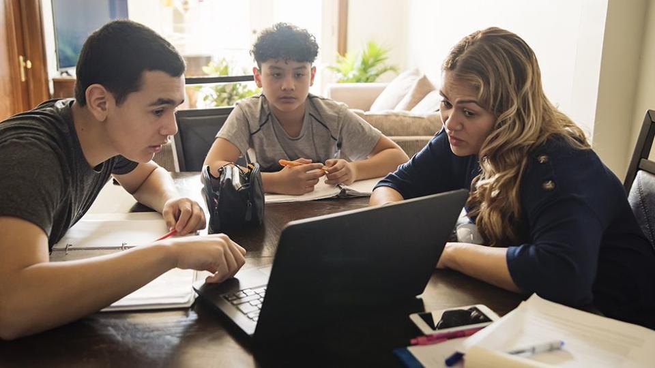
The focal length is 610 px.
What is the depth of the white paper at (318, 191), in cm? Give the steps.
Edge pixels: (266, 194), (376, 184)
Physical size across the line of sight ≈ 30.6 cm
Size in pixels = √((376 − 266)² + (194 − 184)²) = 110 px
Depth = focal length × physical size ÷ size in pixels = 610 × 30.6 ÷ 110 = 169.7 cm
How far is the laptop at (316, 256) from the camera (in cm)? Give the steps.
Edge pixels: (196, 289), (454, 225)
Physical size across the line of sight ≈ 36.9 cm
Size in pixels = √((454 − 196)² + (289 − 225)²) = 266 px
Depth = focal length × physical size ÷ size in pixels = 610 × 36.9 ÷ 266 = 84.6 cm
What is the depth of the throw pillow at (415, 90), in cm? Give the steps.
Edge pixels: (395, 110), (429, 80)
Physical size across the line of sight ≈ 30.2 cm
Size in pixels = √((429 − 395)² + (110 − 80)²) = 45 px
Depth = focal length × physical size ÷ size in pixels = 610 × 30.2 ÷ 45 = 409.4 cm
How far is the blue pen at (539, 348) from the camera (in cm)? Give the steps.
Edge pixels: (509, 354), (564, 344)
Physical size across the line of sight ≈ 7.0 cm
Size in pixels = √((564 − 509)² + (354 − 344)²) = 56 px
Depth = focal length × physical size ÷ size in pixels = 610 × 7.0 ÷ 56 = 76.2 cm
